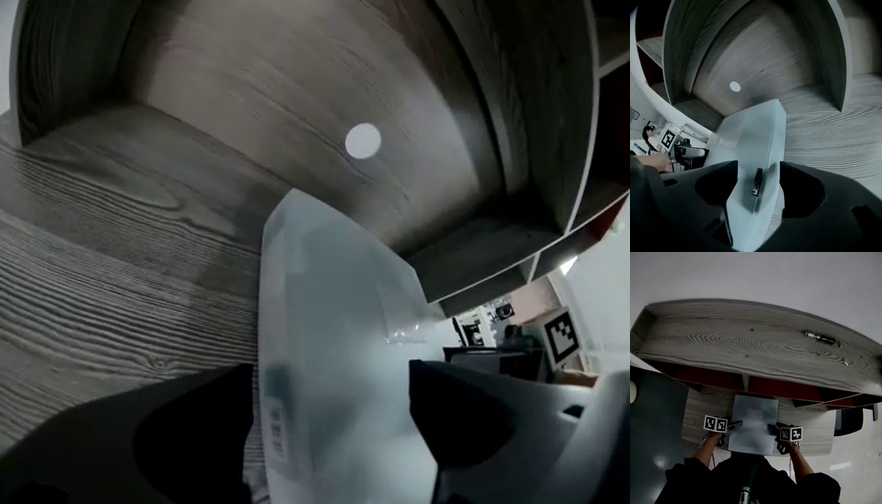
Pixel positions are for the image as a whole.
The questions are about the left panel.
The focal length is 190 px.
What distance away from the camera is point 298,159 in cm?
25.5

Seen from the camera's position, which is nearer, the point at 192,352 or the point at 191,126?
the point at 192,352

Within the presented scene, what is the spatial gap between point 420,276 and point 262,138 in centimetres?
41.4

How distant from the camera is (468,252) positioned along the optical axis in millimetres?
345

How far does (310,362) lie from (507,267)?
407 mm

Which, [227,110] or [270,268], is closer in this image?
[270,268]

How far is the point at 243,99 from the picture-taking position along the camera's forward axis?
188mm

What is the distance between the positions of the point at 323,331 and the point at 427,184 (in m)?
0.308

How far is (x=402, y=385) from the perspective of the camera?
0.420 ft

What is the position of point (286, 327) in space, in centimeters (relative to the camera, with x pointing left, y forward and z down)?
(1.6, 10.1, 4.1)

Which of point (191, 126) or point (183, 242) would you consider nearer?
point (183, 242)

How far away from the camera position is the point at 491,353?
0.143m

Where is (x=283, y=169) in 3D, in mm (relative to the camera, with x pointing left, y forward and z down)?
(46, 266, -116)

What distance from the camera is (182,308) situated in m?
0.112

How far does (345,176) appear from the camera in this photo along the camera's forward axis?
282mm

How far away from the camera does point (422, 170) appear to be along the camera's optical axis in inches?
10.76

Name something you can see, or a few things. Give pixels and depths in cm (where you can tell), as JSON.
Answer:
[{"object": "small label strip", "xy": [277, 431]}, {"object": "frosted white flat case", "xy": [339, 318], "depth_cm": 12.9}]

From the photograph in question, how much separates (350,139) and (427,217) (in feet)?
0.755
